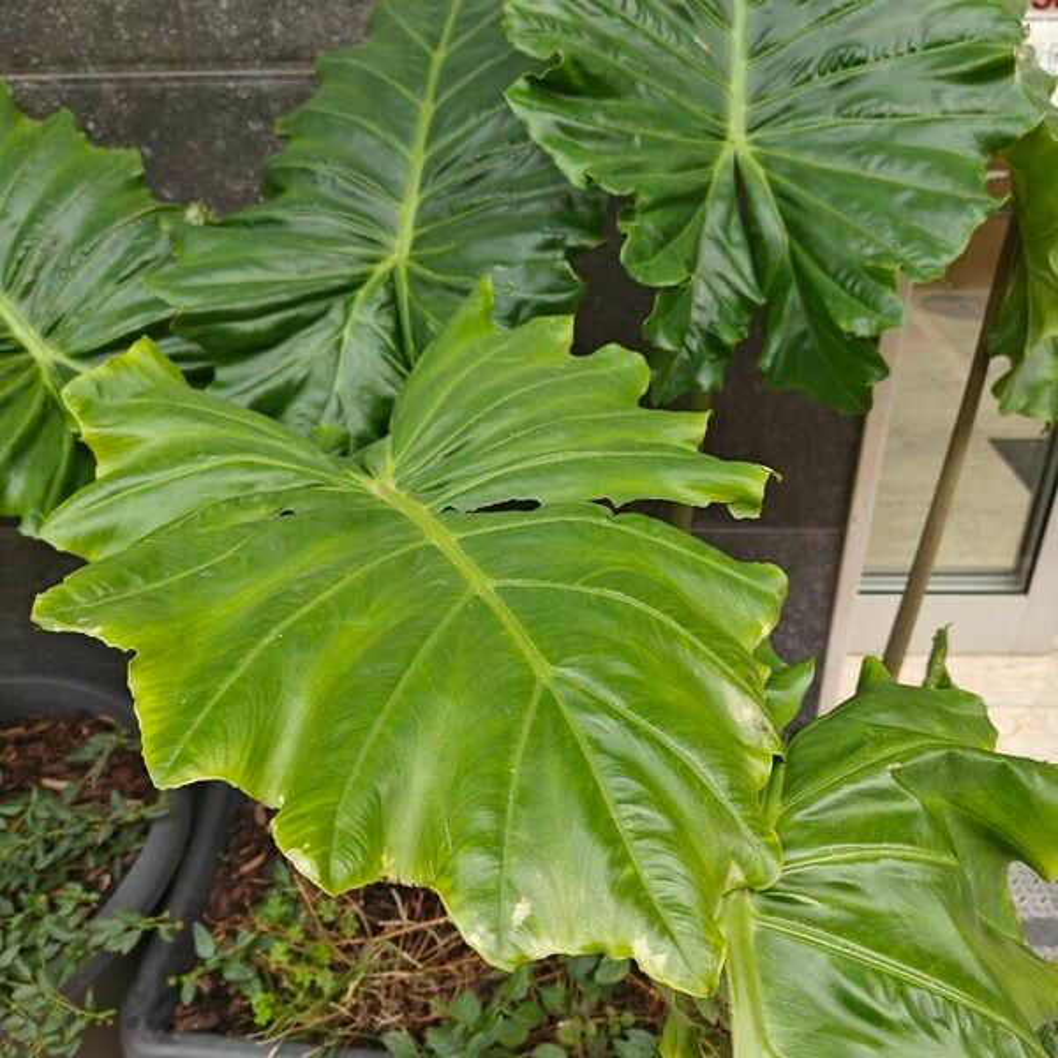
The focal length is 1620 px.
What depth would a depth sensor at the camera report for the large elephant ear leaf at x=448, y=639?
Maybe 1.01m.

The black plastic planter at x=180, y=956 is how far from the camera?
That's 1.48m.

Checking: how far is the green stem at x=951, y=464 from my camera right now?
It's 1.43m away.

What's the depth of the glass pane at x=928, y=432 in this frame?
It's 2.16m away.

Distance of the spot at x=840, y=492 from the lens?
Depth: 1.77m.

